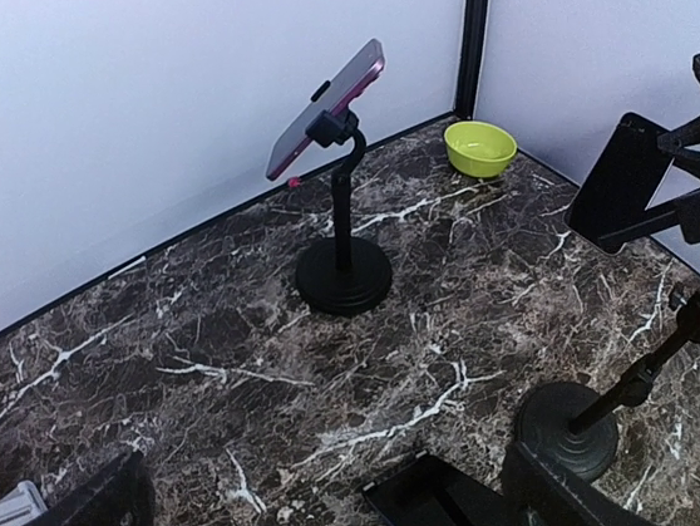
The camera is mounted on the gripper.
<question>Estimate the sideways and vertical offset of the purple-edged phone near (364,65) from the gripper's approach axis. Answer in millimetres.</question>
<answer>right by 31 / up by 90</answer>
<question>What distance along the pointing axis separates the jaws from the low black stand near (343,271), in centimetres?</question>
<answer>37.5</answer>
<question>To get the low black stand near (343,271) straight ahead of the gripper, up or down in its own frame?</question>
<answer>down</answer>
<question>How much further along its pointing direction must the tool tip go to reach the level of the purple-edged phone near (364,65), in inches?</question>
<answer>11.1</answer>
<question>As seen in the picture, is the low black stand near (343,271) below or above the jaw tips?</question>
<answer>above</answer>
